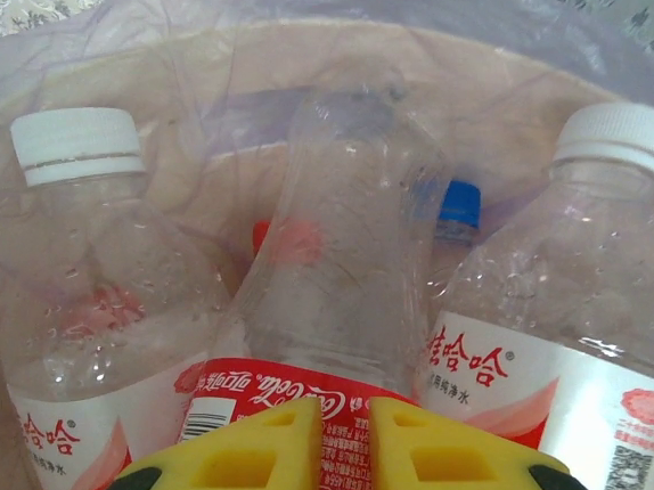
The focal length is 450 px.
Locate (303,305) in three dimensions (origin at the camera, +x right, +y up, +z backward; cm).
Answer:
(-0.6, -1.6, -11.7)

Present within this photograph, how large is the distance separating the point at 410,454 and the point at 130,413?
0.096 meters

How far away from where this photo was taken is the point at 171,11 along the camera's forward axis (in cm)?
15.9

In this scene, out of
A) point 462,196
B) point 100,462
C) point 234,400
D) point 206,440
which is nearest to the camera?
point 206,440

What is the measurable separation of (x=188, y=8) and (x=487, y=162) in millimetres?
129

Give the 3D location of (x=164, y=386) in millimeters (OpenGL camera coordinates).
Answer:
(-49, -43, -134)

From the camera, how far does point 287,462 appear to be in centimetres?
6.5

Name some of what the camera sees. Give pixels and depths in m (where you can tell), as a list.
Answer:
- liner (194,49)
- red label (346,389): 0.101 m

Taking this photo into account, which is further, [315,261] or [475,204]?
[475,204]

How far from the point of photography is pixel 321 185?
0.142 m

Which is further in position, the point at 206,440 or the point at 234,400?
the point at 234,400

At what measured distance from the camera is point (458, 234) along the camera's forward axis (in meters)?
0.198

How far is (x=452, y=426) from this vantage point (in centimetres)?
7.4

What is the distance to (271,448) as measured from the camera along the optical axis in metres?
0.069

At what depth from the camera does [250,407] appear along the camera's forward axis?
0.102m

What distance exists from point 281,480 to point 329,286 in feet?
0.214

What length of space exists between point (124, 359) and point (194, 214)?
96mm

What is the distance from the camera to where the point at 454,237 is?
0.653 ft
